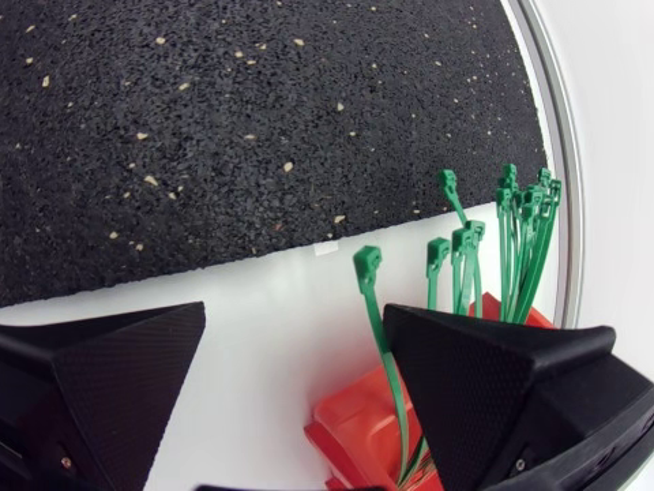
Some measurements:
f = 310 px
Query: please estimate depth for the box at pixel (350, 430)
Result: About 11.1 cm
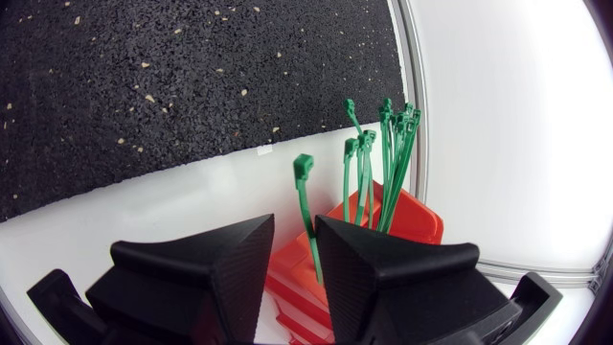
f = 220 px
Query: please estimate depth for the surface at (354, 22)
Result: About 23.4 cm
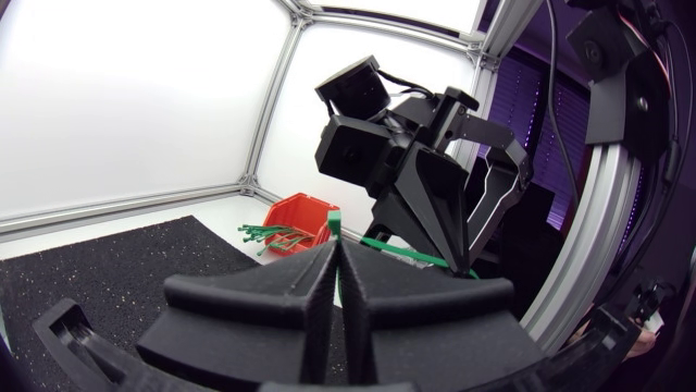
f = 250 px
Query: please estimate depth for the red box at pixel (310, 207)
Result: About 76.9 cm
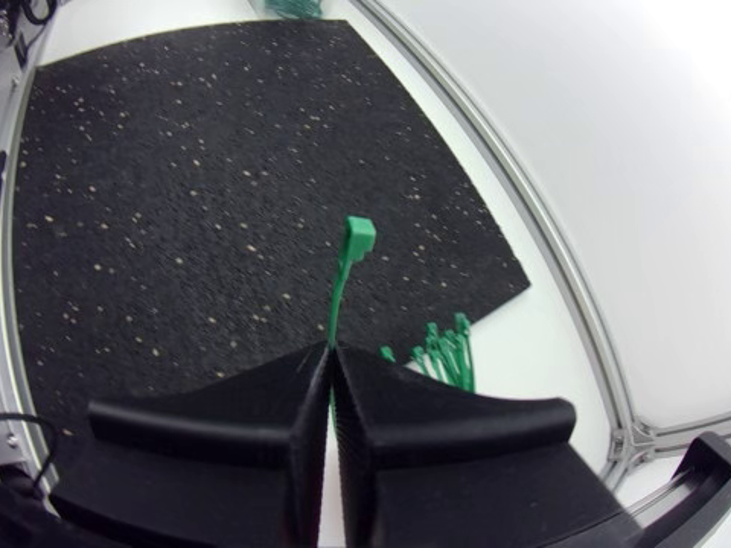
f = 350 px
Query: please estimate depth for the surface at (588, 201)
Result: About 44.8 cm
